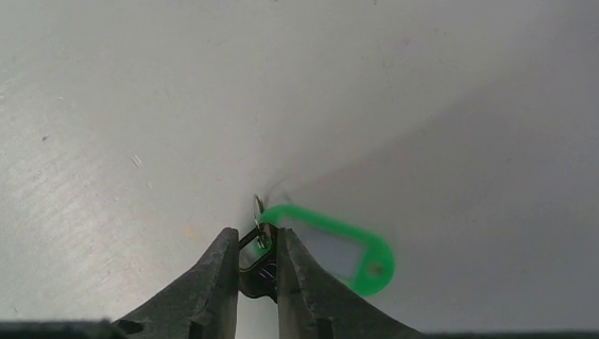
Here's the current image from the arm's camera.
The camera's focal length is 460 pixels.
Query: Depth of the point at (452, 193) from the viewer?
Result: roughly 15.4cm
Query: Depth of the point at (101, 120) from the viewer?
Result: roughly 15.6cm
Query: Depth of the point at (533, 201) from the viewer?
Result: roughly 15.4cm
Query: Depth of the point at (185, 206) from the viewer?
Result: roughly 15.5cm
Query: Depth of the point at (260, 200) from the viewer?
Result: roughly 15.5cm
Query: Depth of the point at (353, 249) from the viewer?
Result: roughly 15.4cm
